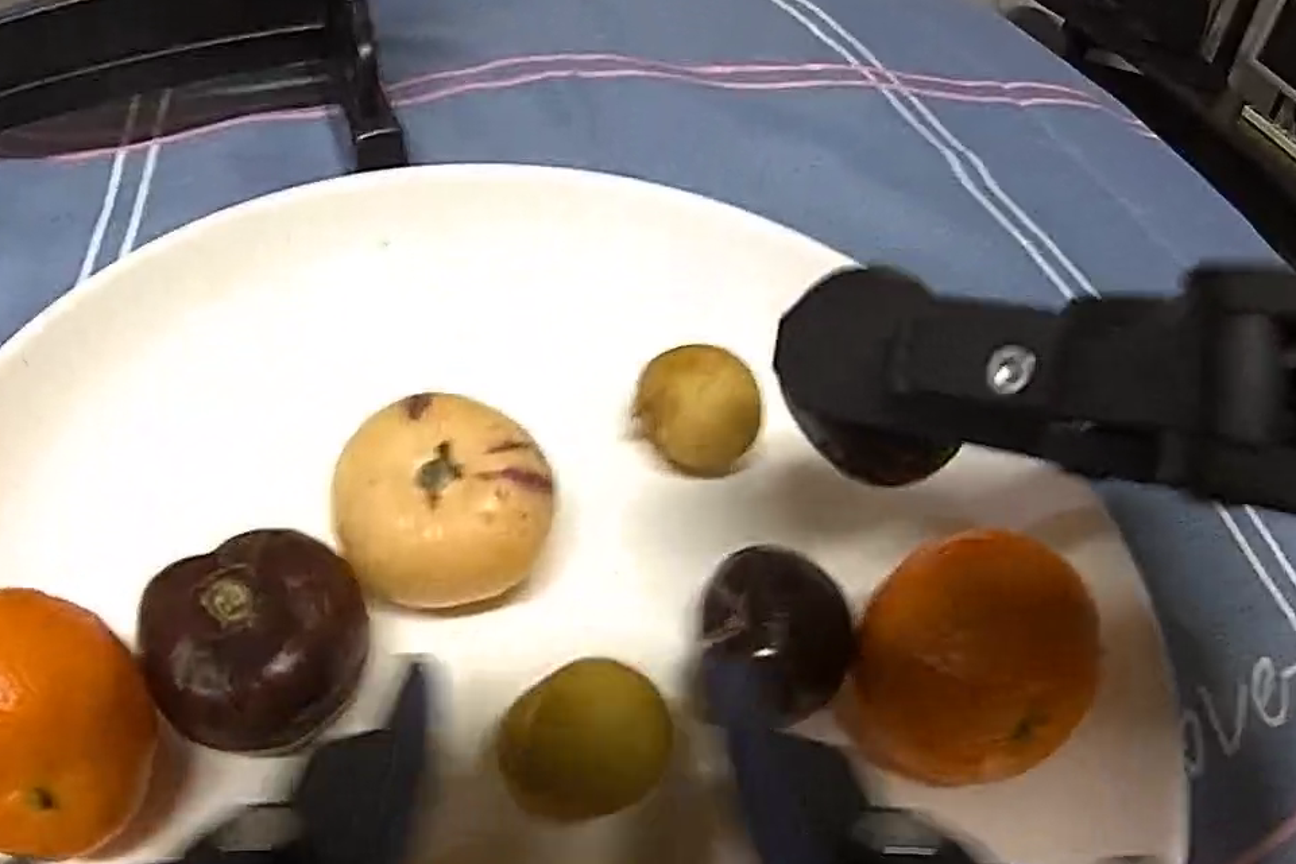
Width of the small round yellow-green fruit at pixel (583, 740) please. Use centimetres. 3.0 cm
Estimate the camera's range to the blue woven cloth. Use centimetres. 32.0 cm
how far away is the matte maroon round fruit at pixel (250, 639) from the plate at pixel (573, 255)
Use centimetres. 12.6 cm
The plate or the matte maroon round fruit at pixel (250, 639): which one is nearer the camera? The matte maroon round fruit
